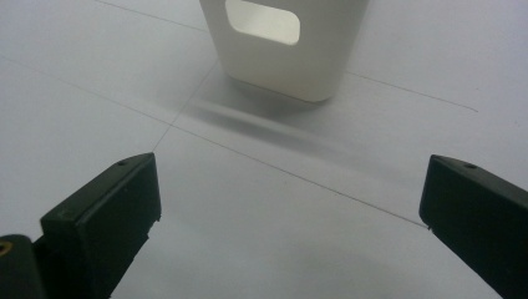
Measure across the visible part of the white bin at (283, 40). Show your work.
Actual size ≈ 8.3 cm
Edge pixels: (217, 51), (350, 51)
Apparent size = 350 - 217 = 133 px
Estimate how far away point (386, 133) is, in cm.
17.8
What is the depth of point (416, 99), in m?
0.190
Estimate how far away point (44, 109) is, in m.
0.204
